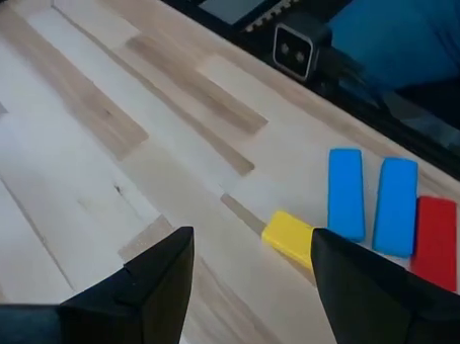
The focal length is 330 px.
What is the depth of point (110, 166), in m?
0.31
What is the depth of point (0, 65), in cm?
40.3
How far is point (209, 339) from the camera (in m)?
0.23
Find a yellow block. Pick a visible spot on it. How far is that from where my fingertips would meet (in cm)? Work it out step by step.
Where the fingertips would meet: at (255, 242), depth ≈ 11.0 cm
Yellow block: at (288, 236), depth ≈ 23.7 cm
Forward = object depth − fingertip depth = 23.7 − 11.0 = 12.7 cm
Right of the fingertips ≈ 3.6 cm
Down from the fingertips ≈ 1.8 cm
Distance = √(forward² + right² + down²) = √(12.7² + 3.6² + 1.8²) = 13.3 cm
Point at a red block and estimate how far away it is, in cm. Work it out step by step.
Position in the image: (436, 241)
Opposite edges: (415, 244), (456, 244)
Span in the image = 456 − 415 = 41 px
Physical span ≈ 2.6 cm
Distance from the camera = focal length × physical span / span in the image = 330 × 2.6 / 41 = 20.9 cm
